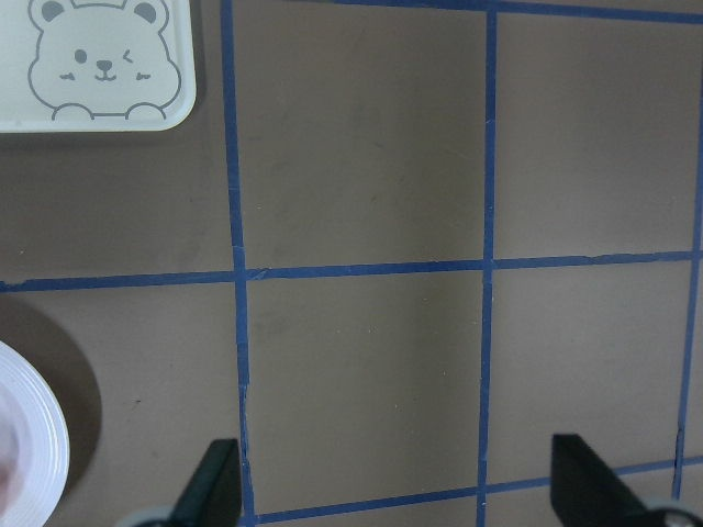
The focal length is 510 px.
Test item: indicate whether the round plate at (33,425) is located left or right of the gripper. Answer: left
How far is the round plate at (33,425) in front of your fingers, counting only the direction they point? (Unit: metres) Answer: 0.247
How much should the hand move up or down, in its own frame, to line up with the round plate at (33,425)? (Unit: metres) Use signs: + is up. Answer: -0.104
